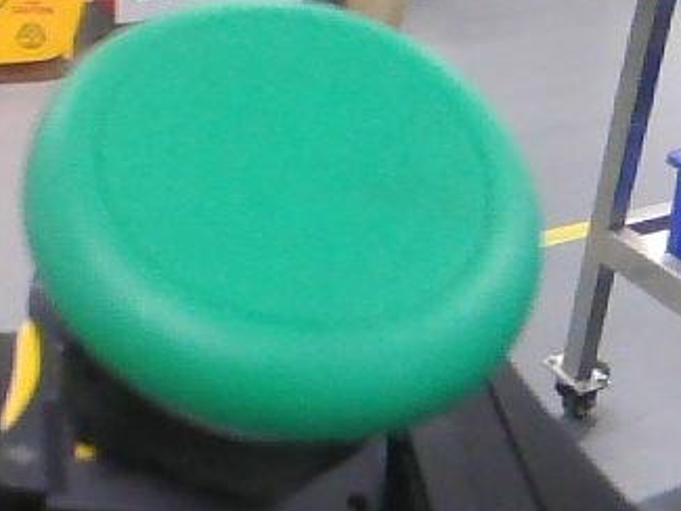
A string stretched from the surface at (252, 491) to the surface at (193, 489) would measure 0.005 meters.
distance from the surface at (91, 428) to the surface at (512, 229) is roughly 0.039 meters
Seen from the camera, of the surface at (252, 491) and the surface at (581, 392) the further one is the surface at (581, 392).
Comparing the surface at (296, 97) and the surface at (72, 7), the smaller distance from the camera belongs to the surface at (296, 97).
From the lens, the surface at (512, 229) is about 0.087 meters away.
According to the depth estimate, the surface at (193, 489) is 0.093 meters from the camera.
